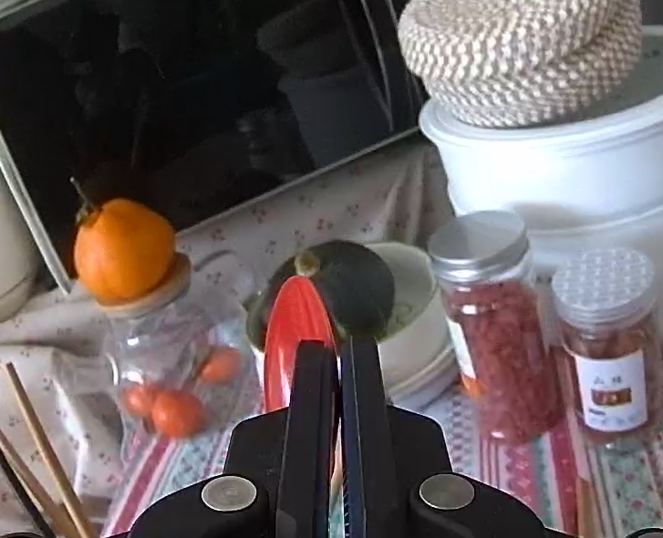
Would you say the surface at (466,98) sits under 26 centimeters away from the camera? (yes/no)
No.
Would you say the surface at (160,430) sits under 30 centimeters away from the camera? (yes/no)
No.
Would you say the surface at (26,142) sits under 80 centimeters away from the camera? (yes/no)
Yes.
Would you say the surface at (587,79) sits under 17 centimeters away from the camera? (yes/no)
No.
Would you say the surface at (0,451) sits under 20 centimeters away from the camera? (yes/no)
No.
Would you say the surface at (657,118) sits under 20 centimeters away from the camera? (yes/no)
No.
